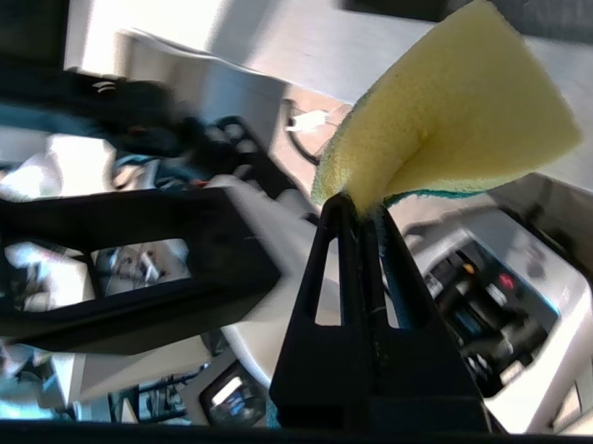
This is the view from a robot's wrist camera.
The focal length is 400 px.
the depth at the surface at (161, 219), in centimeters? 27.3 cm.
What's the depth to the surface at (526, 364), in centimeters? 96.8 cm.
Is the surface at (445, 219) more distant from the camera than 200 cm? No.
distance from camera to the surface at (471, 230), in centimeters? 98.9 cm.
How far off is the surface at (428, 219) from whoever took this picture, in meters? 1.139 m.
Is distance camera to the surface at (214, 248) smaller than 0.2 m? No.
